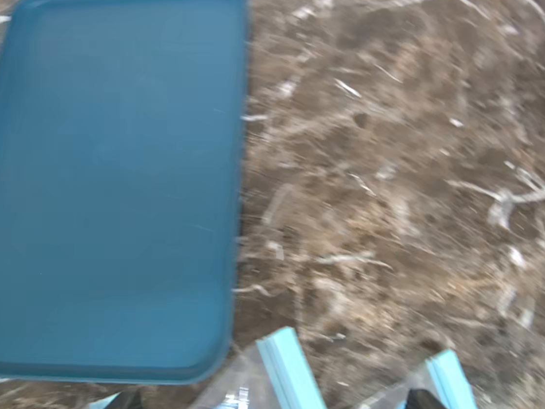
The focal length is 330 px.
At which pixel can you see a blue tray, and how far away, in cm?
(91, 174), 31.4 cm

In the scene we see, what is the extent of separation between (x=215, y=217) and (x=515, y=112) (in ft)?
0.94

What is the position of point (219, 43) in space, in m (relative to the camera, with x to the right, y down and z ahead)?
(-0.055, -0.155, 0.349)

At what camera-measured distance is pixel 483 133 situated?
29.9cm

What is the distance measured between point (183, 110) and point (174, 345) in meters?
0.20

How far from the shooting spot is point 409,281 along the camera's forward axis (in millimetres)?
262

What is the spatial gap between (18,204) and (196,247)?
18.2cm

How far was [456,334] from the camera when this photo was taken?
0.25m

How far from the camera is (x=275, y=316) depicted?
0.26 meters

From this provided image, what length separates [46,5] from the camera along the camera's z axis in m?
0.39

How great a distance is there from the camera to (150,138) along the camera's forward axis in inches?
12.58

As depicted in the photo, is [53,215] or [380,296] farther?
[53,215]

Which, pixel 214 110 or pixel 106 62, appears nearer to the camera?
pixel 214 110

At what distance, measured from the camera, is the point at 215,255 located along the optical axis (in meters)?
0.28

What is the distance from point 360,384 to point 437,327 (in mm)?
73

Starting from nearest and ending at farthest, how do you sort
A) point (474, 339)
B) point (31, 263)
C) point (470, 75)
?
point (474, 339) → point (31, 263) → point (470, 75)

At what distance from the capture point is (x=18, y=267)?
291 mm

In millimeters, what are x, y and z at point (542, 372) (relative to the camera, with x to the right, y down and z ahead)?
(198, 116, 234)
